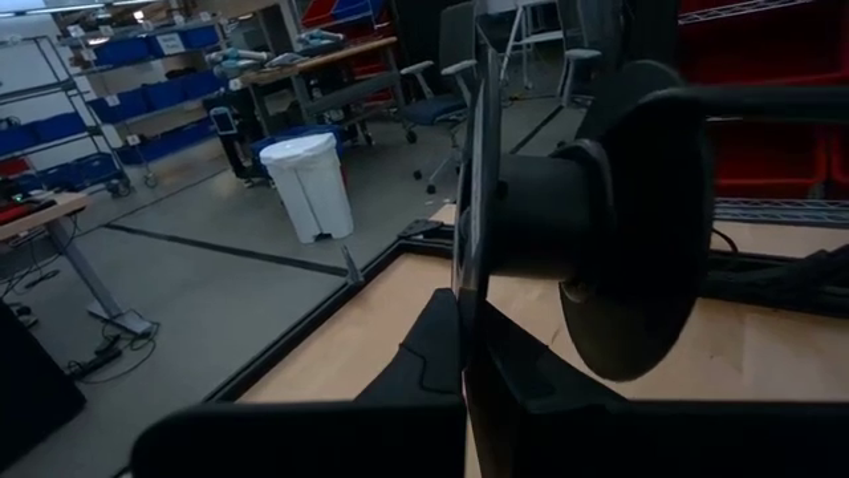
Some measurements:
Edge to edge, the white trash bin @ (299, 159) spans 38 centimetres.
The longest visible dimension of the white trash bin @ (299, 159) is 61 centimetres.
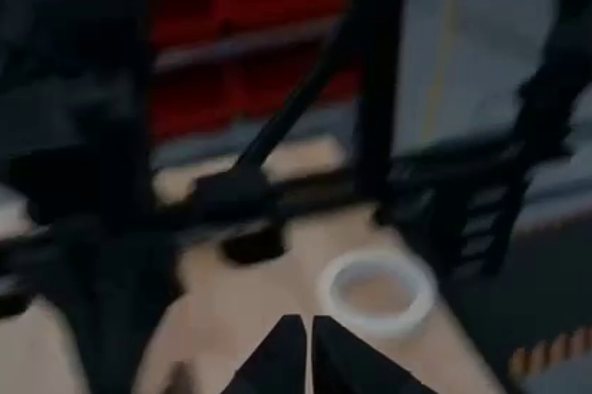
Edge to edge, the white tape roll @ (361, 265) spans 12 centimetres.
